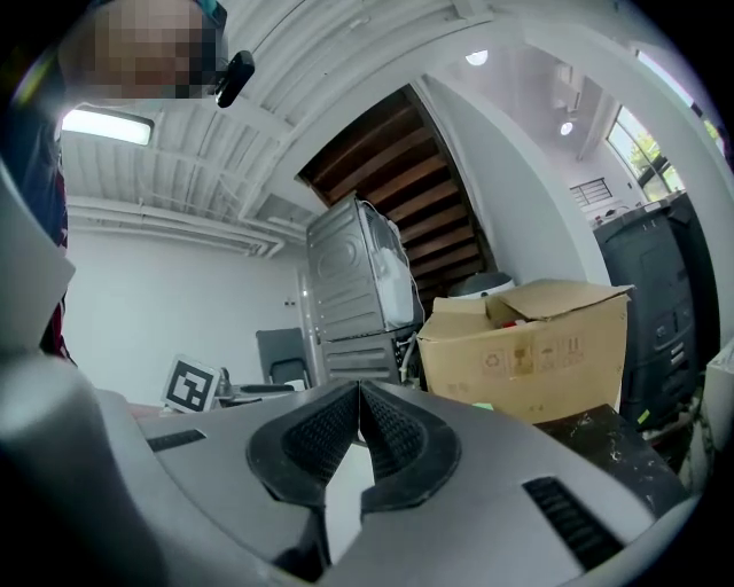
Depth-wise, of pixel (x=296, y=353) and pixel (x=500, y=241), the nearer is pixel (x=500, y=241).
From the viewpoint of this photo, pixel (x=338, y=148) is 1.34 m away.
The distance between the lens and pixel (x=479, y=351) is 0.34 m.
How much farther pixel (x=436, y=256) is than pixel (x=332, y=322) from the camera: 1.13 m.
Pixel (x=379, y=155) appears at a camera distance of 1.36 m.
